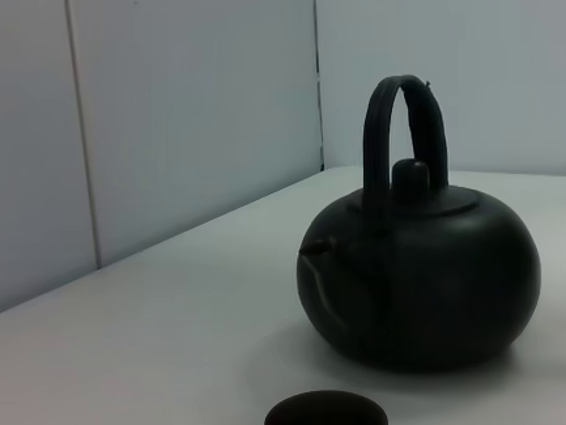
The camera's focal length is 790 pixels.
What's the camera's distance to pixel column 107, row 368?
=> 47 cm.
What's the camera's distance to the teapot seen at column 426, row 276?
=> 40 cm.
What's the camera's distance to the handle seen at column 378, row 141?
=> 40 cm.
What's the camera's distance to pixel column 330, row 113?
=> 96 cm.
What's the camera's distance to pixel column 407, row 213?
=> 41 cm.
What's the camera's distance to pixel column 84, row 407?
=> 42 cm.
